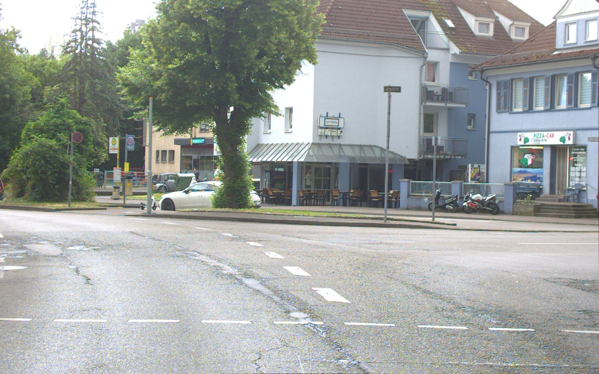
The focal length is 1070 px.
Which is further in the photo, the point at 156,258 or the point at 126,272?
the point at 156,258

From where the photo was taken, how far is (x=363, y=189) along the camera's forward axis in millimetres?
55415

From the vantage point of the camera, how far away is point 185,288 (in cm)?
1337

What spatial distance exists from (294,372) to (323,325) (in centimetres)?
248

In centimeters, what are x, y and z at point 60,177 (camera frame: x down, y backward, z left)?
(-24, -4281, 948)

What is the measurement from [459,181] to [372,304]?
161 feet

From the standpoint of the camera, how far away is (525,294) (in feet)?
46.8

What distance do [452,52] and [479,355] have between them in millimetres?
52401

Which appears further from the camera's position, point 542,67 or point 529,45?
point 529,45

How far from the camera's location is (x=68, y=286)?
1340 cm

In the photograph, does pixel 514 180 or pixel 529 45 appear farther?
pixel 529 45

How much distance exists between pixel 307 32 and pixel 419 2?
95.1ft

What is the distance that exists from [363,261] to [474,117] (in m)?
43.8

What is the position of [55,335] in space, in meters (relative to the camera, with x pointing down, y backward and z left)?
(1.35, -9.58, 2.17)

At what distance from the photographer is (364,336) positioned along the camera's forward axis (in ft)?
32.4

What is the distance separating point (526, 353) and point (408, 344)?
1.03 meters

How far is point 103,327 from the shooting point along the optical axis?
32.8 ft

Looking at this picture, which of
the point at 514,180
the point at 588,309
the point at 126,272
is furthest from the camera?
the point at 514,180

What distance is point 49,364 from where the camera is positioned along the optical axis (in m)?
8.20

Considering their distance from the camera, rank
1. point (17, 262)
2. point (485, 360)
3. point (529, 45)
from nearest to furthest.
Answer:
1. point (485, 360)
2. point (17, 262)
3. point (529, 45)

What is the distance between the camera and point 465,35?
61.1 m

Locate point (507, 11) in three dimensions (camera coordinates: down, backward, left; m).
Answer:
(-10.27, -64.30, -12.61)

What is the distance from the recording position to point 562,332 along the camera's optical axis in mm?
10720
